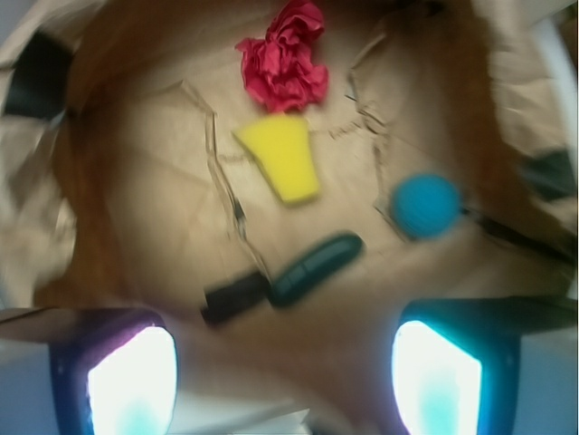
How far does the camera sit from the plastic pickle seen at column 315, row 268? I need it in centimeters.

20.5 centimeters.

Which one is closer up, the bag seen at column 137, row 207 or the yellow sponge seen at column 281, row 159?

The yellow sponge.

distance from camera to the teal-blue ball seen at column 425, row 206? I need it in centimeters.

17.5 centimeters.

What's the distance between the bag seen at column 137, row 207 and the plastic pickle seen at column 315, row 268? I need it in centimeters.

13.4 centimeters.

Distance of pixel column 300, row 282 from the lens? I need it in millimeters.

208 millimeters.

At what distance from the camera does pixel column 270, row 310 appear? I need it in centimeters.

22.0 centimeters.

